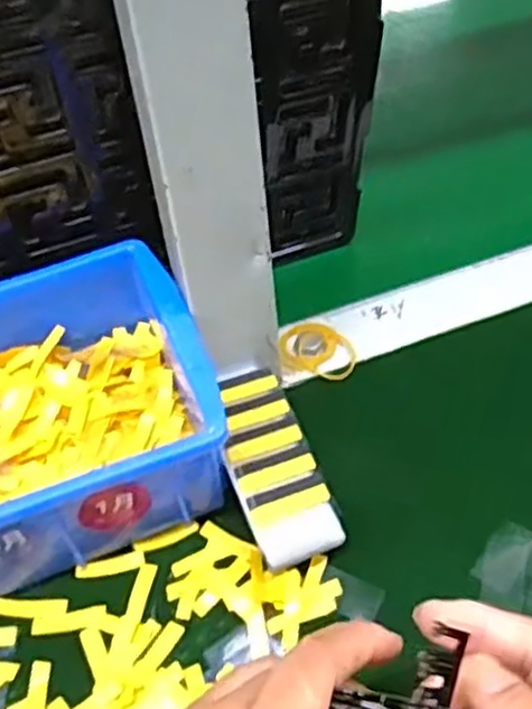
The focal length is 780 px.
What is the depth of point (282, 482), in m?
0.33
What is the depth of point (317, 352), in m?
0.41
